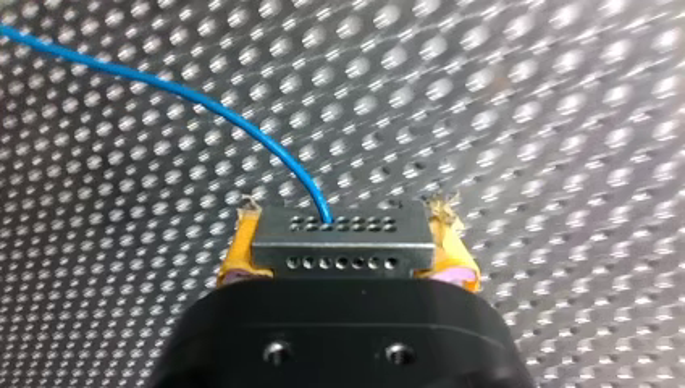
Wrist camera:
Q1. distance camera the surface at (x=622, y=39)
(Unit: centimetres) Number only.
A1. 21.7

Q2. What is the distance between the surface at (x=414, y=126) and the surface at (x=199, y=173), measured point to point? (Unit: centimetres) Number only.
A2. 14.3

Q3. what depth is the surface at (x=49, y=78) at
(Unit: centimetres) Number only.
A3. 32.0

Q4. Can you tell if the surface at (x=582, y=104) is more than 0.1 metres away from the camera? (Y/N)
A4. Y.

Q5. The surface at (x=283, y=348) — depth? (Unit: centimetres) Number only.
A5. 7.4

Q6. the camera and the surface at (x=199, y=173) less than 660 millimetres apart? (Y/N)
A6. Y.

